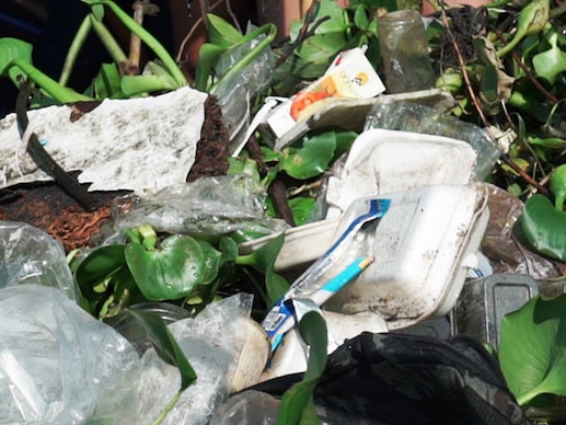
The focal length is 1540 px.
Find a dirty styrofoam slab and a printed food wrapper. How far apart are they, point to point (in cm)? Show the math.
Dirty styrofoam slab: pixel (4, 157), depth ≈ 156.4 cm
Printed food wrapper: pixel (328, 87), depth ≈ 161.2 cm
Difference across the image ≈ 34.4 cm
Depth difference = 161.2 - 156.4 = 4.8 cm
Total distance = √(difference across the image² + depth difference²) = √(34.4² + 4.8²) = 34.7 cm
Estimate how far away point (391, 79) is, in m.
1.639
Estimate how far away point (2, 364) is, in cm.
120.9
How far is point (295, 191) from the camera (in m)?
1.564
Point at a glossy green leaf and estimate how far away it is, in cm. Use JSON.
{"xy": [303, 413], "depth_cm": 94.5}
